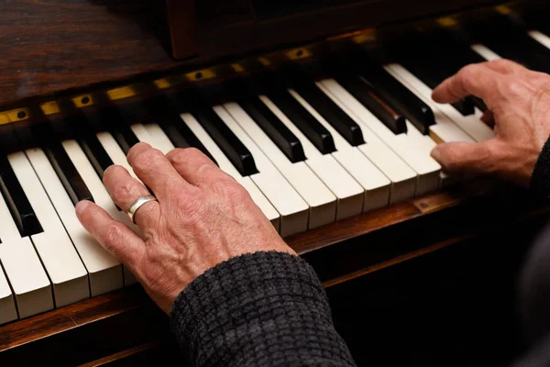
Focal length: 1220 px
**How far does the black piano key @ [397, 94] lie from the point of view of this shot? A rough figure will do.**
88 cm

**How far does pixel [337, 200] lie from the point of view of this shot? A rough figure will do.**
77 cm

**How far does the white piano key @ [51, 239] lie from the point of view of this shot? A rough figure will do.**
73 cm

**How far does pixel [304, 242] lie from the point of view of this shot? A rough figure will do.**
77 cm

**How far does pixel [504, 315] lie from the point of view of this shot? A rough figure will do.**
105 cm

